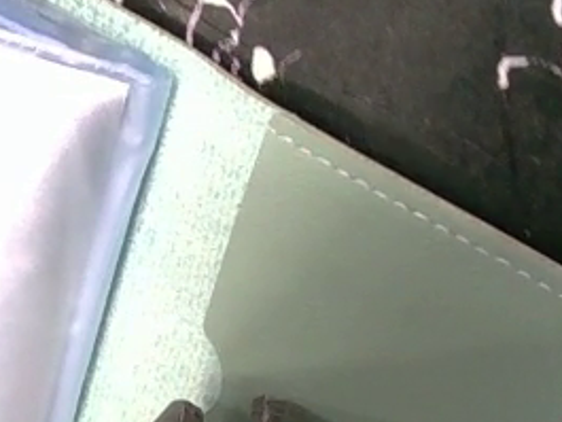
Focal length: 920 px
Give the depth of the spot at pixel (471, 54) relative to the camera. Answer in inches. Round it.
5
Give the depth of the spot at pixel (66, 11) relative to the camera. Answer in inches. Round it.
6
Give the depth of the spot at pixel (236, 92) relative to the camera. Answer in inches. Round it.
5
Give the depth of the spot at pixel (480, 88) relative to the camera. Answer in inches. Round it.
5
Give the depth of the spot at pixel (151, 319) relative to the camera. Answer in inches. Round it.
6
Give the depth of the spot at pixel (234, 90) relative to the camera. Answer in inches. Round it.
5
